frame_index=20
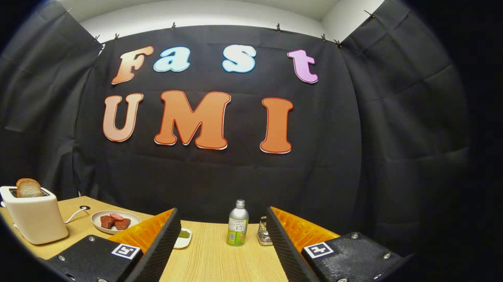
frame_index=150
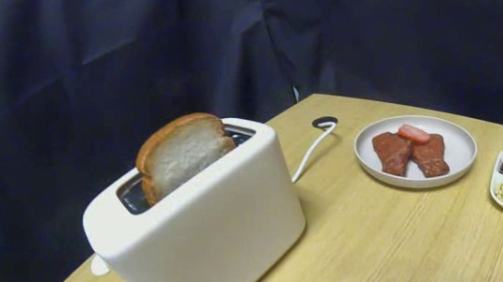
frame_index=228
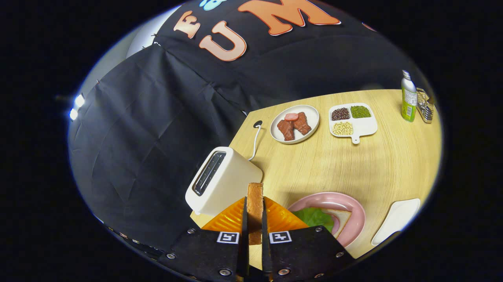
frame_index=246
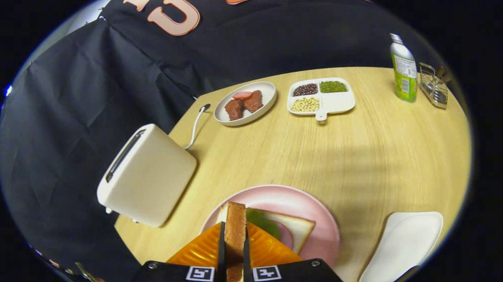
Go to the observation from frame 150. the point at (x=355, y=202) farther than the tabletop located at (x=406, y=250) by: 4 inches
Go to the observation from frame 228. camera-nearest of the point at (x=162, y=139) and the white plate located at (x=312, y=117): The white plate located at (x=312, y=117)
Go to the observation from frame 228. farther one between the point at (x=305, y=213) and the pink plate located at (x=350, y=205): The point at (x=305, y=213)
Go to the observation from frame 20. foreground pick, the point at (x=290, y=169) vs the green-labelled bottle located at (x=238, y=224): The green-labelled bottle located at (x=238, y=224)
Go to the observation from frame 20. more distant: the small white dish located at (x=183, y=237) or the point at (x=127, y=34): The point at (x=127, y=34)
